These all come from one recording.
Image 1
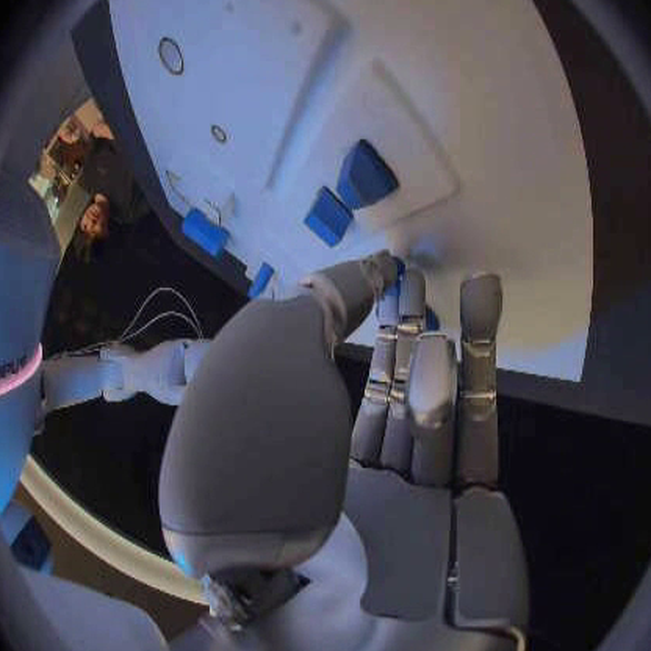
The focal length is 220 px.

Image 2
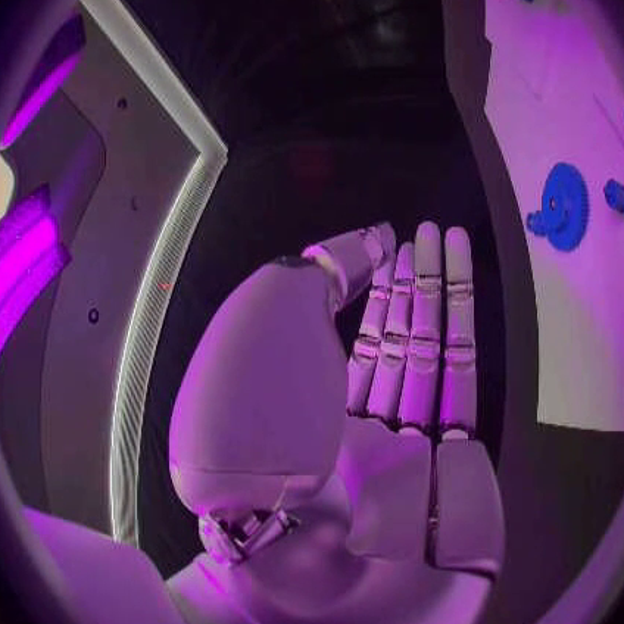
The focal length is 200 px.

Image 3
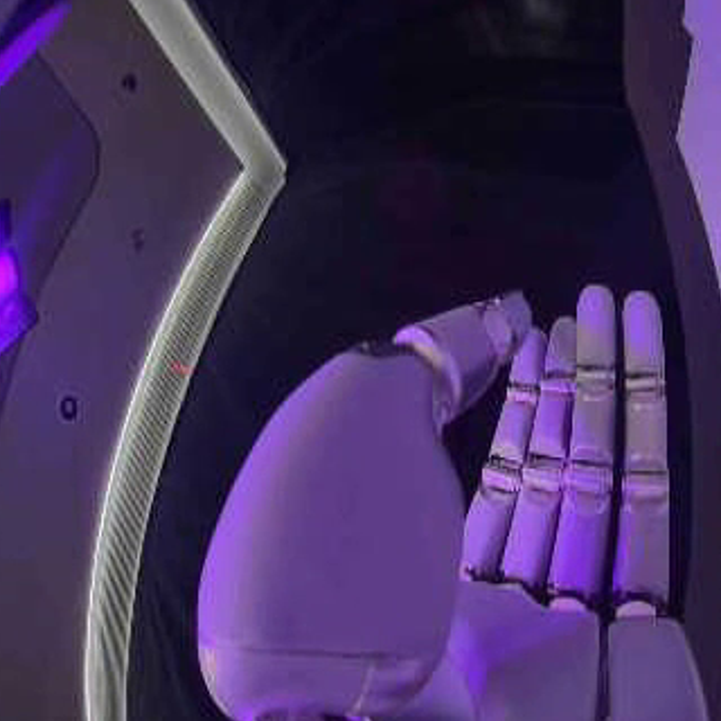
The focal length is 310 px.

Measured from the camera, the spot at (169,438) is 1395 millimeters away.
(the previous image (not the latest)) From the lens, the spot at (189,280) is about 1133 millimeters away.
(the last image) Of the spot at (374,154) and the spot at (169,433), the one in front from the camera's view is the spot at (374,154).
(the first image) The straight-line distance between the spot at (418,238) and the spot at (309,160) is 67 millimeters.
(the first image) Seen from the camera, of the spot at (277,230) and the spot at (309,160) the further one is the spot at (277,230).
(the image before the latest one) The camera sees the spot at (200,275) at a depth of 1058 millimeters.
